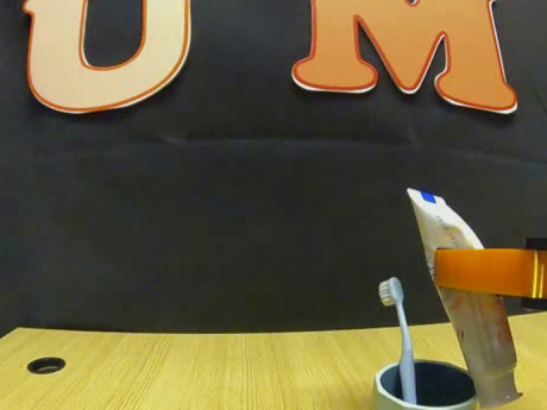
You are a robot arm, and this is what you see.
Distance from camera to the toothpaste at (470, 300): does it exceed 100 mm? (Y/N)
Y

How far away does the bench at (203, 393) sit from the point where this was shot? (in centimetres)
Looks like 38.7 cm.

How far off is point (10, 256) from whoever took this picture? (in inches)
That's 20.1 in.

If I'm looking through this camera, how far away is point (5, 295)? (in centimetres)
Depth: 51.4 cm.

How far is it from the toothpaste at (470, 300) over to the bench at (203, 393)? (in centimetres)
Looks like 32.3 cm.

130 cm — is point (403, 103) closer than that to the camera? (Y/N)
Y

